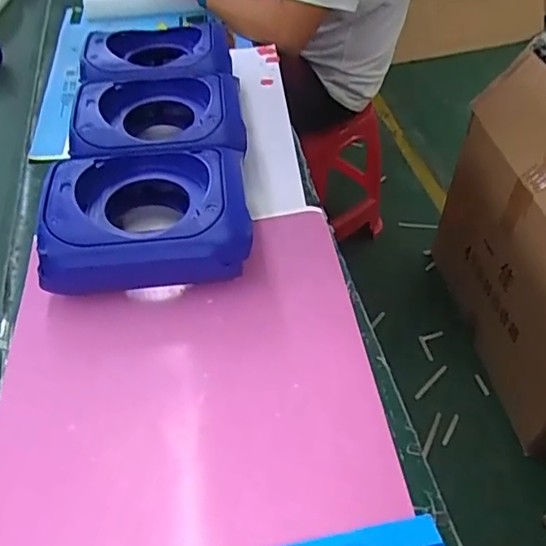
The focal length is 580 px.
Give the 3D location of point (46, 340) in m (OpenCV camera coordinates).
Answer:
(-0.230, 0.069, 0.585)

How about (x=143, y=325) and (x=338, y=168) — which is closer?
(x=143, y=325)

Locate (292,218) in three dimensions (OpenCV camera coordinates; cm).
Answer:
(2.4, -6.8, 71.9)

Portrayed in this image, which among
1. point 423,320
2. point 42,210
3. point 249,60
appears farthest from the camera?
point 423,320

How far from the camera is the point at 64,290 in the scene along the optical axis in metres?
0.609

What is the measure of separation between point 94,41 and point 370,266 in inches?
40.11

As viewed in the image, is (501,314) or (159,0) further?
(501,314)

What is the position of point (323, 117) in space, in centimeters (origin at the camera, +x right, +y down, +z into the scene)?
(12.0, -36.8, 136.5)

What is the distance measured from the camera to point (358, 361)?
1.962ft

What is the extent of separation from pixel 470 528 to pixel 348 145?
0.960 meters

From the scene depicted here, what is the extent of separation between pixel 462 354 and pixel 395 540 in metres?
1.016

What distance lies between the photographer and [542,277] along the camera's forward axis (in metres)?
1.112

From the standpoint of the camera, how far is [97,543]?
1.587 ft

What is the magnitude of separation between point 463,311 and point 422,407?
28.4 cm

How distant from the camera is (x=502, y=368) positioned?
1321 mm

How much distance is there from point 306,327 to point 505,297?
2.601ft

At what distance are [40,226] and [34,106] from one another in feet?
1.306

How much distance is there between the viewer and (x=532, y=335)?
1187 mm

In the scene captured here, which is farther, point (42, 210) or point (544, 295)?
point (544, 295)

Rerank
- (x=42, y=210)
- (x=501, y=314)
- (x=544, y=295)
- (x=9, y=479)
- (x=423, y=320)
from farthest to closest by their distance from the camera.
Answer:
(x=423, y=320), (x=501, y=314), (x=544, y=295), (x=42, y=210), (x=9, y=479)

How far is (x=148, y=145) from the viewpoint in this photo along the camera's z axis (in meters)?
0.688

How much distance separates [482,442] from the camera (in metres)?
1.299

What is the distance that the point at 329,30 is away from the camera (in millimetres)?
1091
